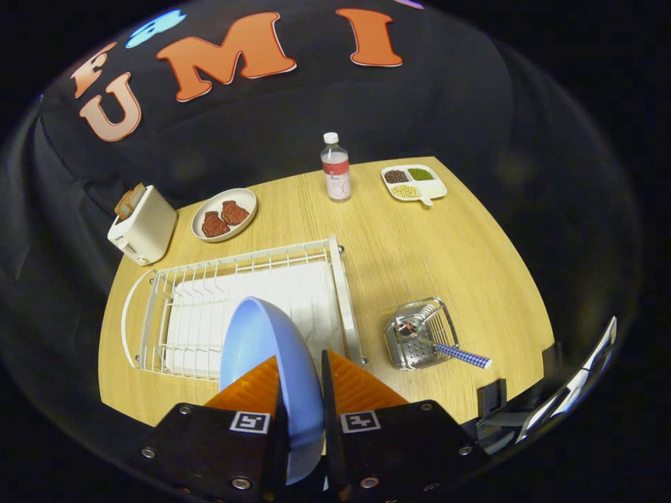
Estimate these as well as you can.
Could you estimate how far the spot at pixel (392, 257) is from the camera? 42.6 cm
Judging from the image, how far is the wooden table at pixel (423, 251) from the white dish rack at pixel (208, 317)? 44.1 cm
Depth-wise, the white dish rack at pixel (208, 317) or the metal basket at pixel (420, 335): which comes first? the metal basket
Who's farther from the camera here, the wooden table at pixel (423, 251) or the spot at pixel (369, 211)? the spot at pixel (369, 211)
